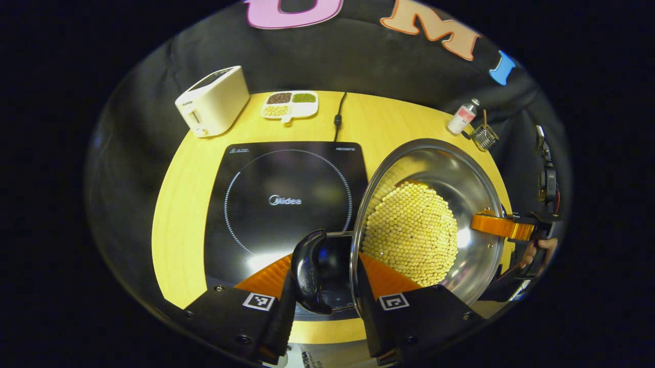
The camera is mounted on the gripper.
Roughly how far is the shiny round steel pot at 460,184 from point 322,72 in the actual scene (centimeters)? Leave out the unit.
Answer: 42.8
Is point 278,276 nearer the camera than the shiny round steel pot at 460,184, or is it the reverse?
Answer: point 278,276
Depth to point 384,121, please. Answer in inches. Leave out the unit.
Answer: 14.8
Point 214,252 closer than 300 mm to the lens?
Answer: Yes
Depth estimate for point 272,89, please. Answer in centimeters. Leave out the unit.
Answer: 37.5
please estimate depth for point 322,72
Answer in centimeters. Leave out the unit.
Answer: 33.3
